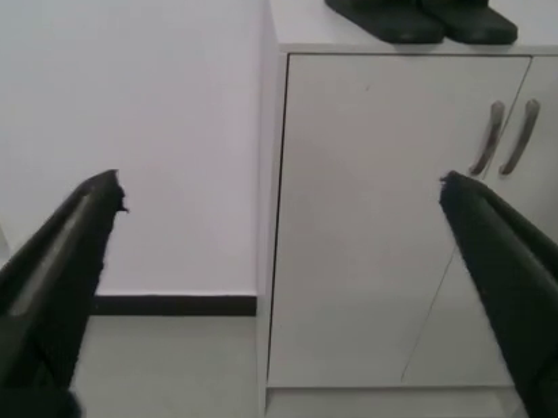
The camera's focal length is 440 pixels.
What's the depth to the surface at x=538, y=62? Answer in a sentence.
From the viewpoint of this photo, the surface at x=538, y=62 is 397mm away.
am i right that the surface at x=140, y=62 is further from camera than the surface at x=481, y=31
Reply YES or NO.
YES
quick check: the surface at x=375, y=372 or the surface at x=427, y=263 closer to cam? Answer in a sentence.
Comparing how far the surface at x=375, y=372 and the surface at x=427, y=263 are from the camera, the nearer is the surface at x=427, y=263.
